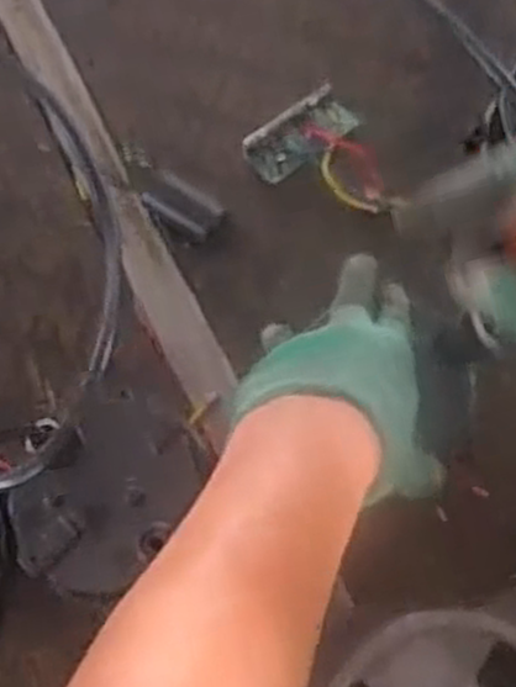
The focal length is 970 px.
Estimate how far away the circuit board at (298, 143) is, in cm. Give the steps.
Opposite edges: (252, 169), (345, 105)
Actual size ≈ 8.3 cm
Size in the image = sqrt((345 - 252)^2 + (169 - 105)^2) = 113 px
Distance from the camera = focal length * actual size / size in the image = 970 * 8.3 / 113 = 71.2 cm
